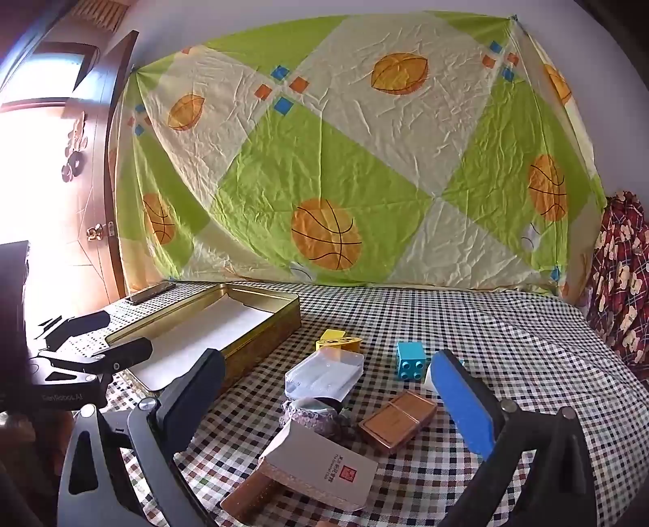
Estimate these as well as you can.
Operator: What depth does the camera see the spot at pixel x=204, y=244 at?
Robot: about 62.4 centimeters
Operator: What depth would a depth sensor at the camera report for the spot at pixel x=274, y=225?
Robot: about 55.1 centimeters
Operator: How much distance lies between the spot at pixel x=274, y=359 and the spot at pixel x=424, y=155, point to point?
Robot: about 47.1 centimeters
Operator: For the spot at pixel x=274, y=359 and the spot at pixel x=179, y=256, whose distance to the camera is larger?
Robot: the spot at pixel x=179, y=256
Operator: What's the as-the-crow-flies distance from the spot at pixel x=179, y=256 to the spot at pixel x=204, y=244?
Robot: about 9.9 centimeters
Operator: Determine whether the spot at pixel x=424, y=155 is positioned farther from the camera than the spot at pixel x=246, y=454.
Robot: yes
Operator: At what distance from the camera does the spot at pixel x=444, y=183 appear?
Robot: about 45.0 centimeters
